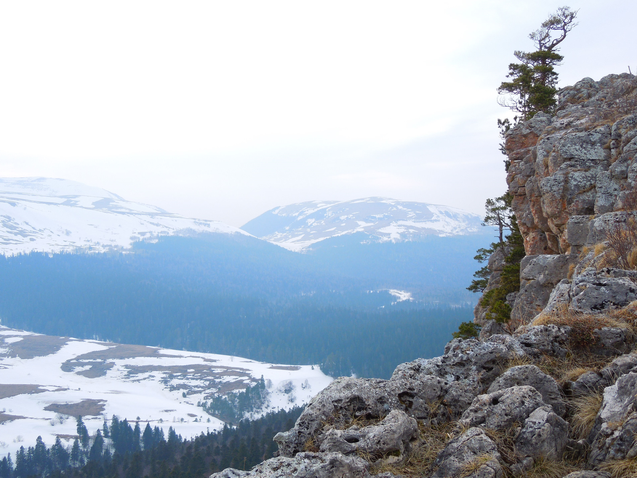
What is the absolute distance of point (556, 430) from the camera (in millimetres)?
3976

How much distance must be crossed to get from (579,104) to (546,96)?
8.83 metres

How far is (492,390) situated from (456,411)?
0.55 metres

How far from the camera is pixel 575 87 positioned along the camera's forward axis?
70.8 feet

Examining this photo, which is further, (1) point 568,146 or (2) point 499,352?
(1) point 568,146

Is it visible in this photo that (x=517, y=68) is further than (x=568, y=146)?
Yes

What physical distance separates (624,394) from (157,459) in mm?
67688

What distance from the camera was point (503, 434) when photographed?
4130mm

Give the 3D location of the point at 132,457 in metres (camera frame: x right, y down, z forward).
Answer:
(-26.49, 31.24, 58.18)

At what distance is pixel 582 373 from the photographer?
492 cm

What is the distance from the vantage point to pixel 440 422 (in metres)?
5.22

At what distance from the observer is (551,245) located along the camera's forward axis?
57.5 ft

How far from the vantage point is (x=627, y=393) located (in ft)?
12.5

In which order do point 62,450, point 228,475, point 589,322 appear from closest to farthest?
point 228,475, point 589,322, point 62,450

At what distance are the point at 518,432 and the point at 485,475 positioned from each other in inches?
27.4

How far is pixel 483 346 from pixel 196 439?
66351mm

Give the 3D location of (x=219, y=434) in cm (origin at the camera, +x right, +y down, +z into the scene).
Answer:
(-1629, 3231, 6736)

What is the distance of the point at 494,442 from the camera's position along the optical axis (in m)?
4.03

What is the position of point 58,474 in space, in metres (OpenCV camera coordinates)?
(-35.08, 31.78, 54.94)

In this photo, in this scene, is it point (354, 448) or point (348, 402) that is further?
point (348, 402)

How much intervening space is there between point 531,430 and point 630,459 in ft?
2.78

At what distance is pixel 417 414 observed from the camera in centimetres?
531

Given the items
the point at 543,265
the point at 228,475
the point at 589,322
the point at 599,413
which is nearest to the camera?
the point at 599,413
